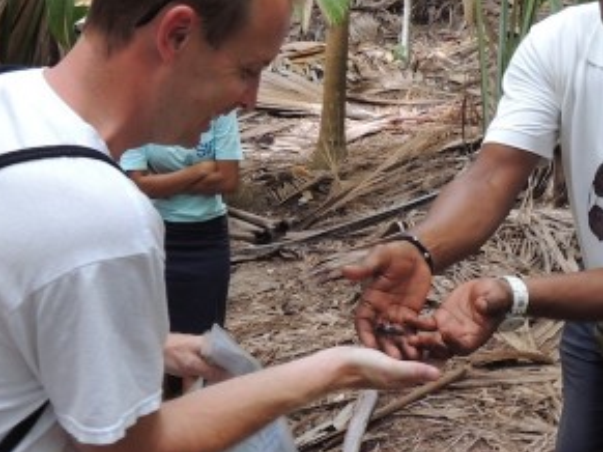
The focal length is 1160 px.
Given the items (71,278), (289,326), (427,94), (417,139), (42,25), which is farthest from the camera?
(427,94)

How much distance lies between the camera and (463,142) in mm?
7516

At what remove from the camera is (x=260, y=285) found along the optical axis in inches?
245

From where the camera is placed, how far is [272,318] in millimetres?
5629

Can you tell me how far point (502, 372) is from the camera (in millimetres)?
4612

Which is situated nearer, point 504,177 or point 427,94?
point 504,177

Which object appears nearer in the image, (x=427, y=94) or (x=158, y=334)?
(x=158, y=334)

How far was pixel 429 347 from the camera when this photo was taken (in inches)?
89.9

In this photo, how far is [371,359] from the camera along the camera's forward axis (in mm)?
1689

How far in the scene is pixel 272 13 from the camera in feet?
5.03

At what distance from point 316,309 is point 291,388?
4.09m

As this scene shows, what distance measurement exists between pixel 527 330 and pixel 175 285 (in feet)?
5.45

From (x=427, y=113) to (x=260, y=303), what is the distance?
10.8ft

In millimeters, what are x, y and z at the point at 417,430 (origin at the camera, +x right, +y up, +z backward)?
(427, -751, -4278)

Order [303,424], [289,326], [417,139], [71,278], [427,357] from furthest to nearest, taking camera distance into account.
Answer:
[417,139] > [289,326] > [303,424] > [427,357] > [71,278]

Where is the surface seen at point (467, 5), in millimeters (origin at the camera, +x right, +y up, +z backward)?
(1181, 1571, -8262)

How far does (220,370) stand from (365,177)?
18.2 ft

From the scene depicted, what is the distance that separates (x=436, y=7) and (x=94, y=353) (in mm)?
12107

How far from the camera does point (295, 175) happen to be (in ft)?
25.3

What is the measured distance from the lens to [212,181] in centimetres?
399

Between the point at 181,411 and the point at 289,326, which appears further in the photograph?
the point at 289,326

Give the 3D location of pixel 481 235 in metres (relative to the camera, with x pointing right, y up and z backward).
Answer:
(0.41, -0.02, -2.61)

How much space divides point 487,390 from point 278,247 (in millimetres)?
2408
